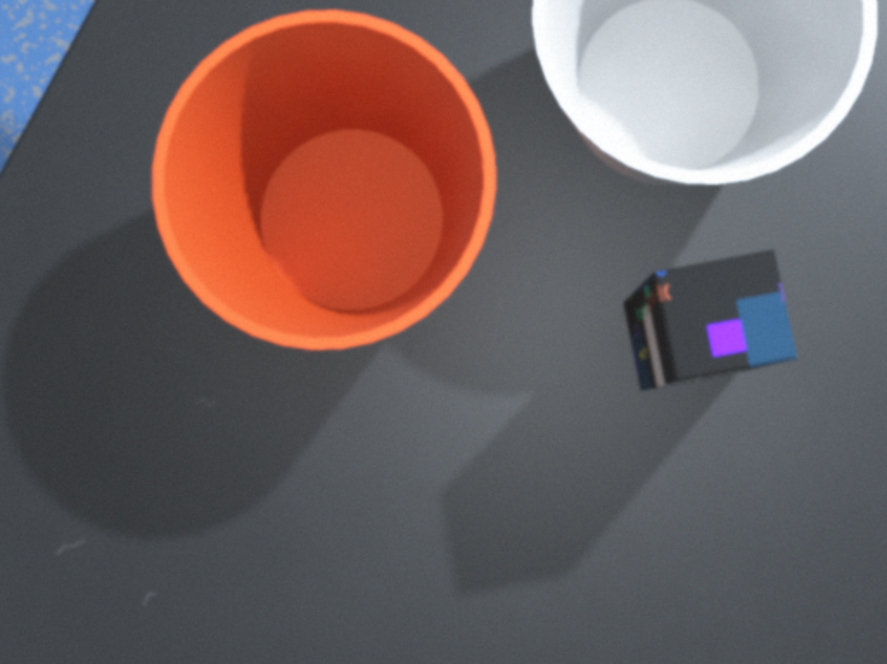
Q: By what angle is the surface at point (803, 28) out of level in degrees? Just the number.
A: 81
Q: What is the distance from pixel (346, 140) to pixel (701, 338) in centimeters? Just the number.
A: 15.0
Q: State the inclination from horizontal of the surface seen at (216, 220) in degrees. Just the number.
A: 80
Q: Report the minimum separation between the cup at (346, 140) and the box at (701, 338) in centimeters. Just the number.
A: 4.4
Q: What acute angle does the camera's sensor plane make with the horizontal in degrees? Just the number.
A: 4
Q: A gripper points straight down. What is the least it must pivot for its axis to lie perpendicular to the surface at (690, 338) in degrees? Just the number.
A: 0
